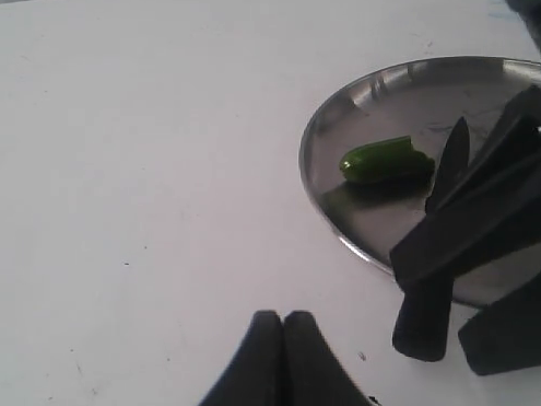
(1) Point to the green vegetable, then give the depth in mm.
Solution: (387,163), 345 mm
(2) Point to the steel plate, then give the depth in mm.
Solution: (398,94), 433 mm
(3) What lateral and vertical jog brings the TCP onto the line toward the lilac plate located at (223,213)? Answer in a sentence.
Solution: I can't see the lilac plate here.
